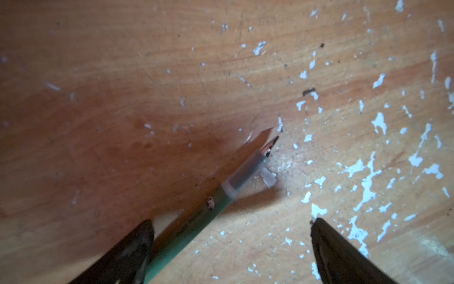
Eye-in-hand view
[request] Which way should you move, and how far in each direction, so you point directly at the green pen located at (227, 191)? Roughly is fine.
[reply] Needs 1 millimetre left and 19 millimetres up to point at the green pen located at (227, 191).
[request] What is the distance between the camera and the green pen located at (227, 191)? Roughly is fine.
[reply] I'd say 93 millimetres.
